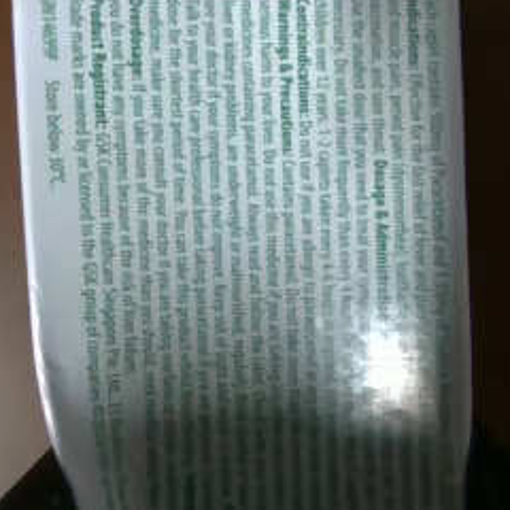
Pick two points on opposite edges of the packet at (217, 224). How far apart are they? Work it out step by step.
Real span ~ 4.8 cm
Opposite edges: (27, 231), (464, 216)
Span in the image = sqrt((464 - 27)**2 + (231 - 216)**2) = 437 px
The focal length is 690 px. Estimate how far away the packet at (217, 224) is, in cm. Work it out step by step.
Depth = focal length * real span / span in the image = 690 * 4.8 / 437 = 7.6 cm
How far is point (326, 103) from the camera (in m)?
0.075
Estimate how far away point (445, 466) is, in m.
0.075
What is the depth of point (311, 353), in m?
0.074
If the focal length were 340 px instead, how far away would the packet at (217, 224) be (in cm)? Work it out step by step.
Depth = focal length * real span / span in the image = 340 * 4.8 / 437 = 3.7 cm
